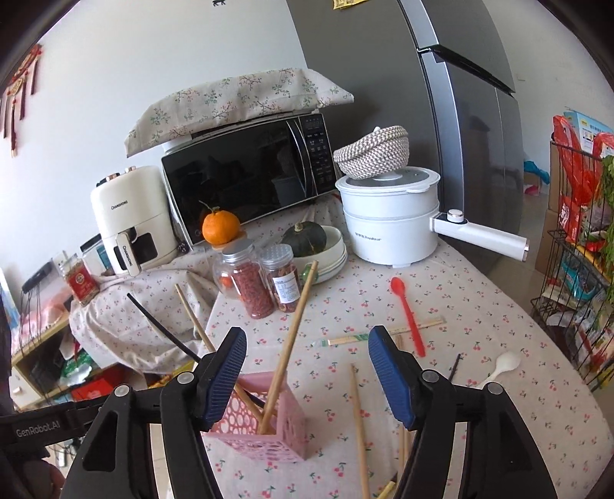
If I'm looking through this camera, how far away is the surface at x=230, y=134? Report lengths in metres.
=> 0.478 m or so.
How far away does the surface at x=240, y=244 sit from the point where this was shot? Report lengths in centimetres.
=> 39.9 cm from the camera.
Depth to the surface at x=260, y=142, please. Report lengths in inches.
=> About 20.6 in from the camera.
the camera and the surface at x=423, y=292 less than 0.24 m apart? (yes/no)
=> No
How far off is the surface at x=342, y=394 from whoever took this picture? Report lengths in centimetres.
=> It's roughly 27.9 cm from the lens.
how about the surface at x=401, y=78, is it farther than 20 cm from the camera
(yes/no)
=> Yes
